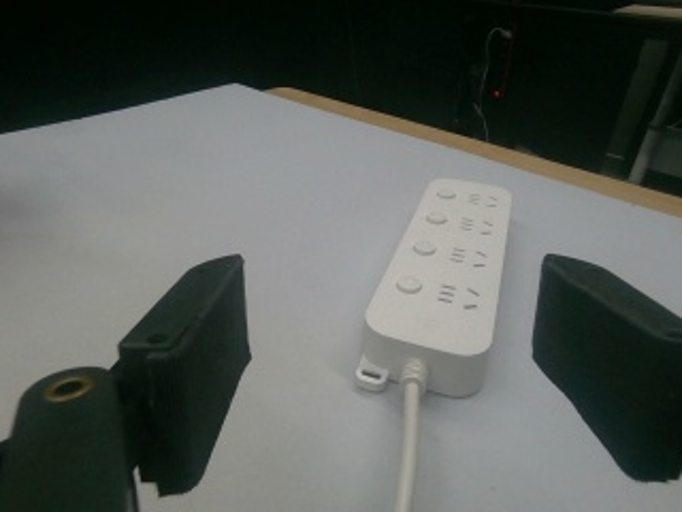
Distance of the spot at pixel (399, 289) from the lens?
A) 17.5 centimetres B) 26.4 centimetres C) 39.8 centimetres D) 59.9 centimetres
B
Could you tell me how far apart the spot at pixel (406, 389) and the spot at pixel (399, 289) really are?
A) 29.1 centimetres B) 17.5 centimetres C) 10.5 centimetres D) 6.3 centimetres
D
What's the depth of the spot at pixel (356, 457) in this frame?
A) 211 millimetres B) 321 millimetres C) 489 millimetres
A
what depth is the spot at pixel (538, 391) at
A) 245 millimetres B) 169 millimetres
A
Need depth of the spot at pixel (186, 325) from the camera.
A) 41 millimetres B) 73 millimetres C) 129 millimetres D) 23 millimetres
B
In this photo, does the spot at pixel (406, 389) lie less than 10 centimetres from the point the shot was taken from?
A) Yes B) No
B
